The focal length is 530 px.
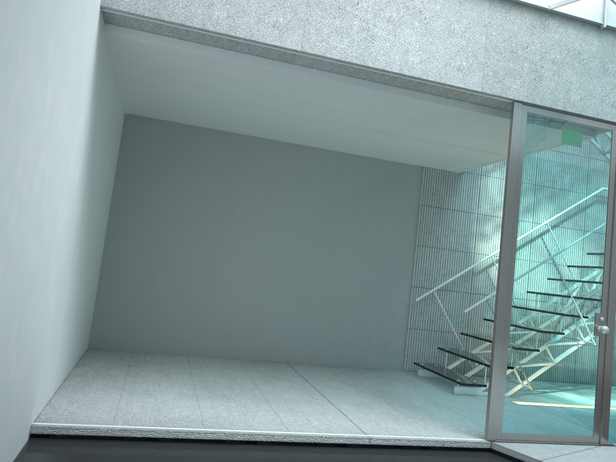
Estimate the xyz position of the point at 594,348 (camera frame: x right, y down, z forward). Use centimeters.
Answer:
(180, 86, 335)

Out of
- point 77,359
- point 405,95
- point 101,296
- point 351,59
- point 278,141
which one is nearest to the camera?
point 351,59

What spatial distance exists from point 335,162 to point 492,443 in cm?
281

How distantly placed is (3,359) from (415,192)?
4107 mm

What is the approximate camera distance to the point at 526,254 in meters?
3.26

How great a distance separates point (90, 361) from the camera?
3.92 meters

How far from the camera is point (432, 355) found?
17.1 feet

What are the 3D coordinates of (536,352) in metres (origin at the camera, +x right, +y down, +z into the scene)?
(1.39, 0.85, 3.24)

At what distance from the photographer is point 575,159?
3.41m

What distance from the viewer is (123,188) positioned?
14.9ft

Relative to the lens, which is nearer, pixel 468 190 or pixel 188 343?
pixel 188 343

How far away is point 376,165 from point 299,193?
0.83 metres

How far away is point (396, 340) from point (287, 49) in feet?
10.5

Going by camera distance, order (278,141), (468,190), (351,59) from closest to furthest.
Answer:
(351,59) < (278,141) < (468,190)

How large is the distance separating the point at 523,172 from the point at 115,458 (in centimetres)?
272

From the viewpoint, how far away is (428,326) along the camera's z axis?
5.20m

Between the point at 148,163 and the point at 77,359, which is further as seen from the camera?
the point at 148,163

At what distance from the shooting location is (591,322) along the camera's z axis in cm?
336

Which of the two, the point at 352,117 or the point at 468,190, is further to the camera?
the point at 468,190

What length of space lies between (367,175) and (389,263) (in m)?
0.88

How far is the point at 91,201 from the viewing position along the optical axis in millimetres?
3352

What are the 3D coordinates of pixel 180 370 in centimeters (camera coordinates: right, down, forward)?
(-96, 118, 399)

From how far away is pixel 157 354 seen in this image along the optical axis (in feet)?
14.8
